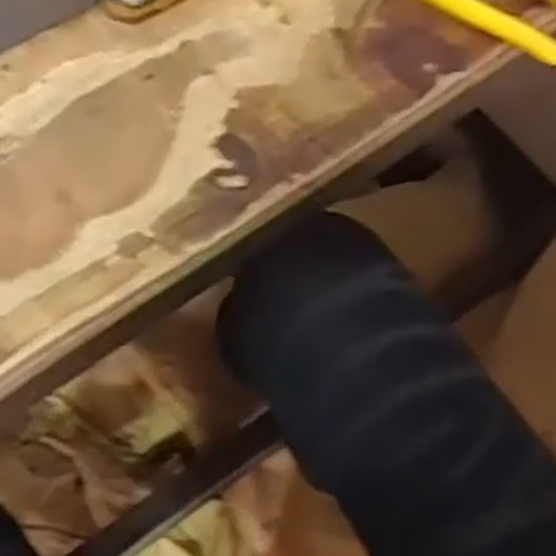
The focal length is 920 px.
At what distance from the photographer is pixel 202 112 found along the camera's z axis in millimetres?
478

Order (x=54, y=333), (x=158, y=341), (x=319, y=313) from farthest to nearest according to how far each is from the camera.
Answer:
1. (x=158, y=341)
2. (x=319, y=313)
3. (x=54, y=333)

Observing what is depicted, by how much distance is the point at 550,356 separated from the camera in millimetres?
845

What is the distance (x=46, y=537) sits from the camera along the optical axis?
1100 millimetres

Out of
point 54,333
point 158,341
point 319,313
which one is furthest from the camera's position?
point 158,341

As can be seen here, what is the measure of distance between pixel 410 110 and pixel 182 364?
1.899ft

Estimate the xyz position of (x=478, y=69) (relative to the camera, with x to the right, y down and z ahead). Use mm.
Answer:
(109, -113, 492)

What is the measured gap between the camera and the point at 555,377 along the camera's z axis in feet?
2.730

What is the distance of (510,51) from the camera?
493mm

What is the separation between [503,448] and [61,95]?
0.965 feet

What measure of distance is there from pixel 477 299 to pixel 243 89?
621mm

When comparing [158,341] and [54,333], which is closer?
[54,333]

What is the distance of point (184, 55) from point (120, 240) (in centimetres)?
11.4

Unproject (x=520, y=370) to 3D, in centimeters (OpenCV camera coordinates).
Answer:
(22.7, 8.4, 88.8)

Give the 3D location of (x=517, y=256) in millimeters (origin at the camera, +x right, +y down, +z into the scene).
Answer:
(266, -26, 1035)

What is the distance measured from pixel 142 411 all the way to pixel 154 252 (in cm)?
66.9

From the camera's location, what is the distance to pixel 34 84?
0.488m

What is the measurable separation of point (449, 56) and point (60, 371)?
0.262 metres

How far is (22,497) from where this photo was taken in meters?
1.106

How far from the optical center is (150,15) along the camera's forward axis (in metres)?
0.500

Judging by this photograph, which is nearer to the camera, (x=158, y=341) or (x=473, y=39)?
(x=473, y=39)

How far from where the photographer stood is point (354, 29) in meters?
0.499
